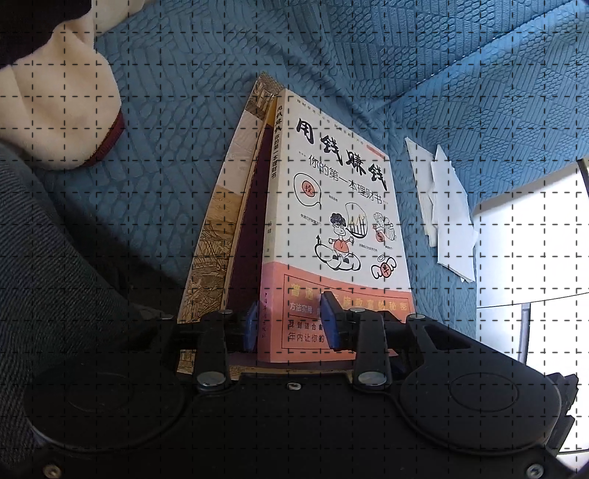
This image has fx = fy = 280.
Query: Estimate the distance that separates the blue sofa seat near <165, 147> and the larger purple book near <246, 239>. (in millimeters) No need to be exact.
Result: roughly 94 millimeters
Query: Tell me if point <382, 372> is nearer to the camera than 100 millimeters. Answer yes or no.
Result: yes
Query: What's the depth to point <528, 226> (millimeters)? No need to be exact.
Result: roughly 507 millimeters
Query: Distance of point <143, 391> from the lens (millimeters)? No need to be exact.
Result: roughly 50 millimeters
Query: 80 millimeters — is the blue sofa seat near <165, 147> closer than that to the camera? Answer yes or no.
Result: no
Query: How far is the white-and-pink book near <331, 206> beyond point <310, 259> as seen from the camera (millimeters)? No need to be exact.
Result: roughly 34 millimeters
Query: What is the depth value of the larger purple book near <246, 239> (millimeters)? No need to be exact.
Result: roughly 185 millimeters
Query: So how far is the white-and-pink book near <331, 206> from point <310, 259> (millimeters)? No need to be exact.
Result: roughly 53 millimeters
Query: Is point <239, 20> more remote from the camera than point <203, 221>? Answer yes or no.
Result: yes
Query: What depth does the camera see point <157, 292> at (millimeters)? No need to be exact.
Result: roughly 166 millimeters
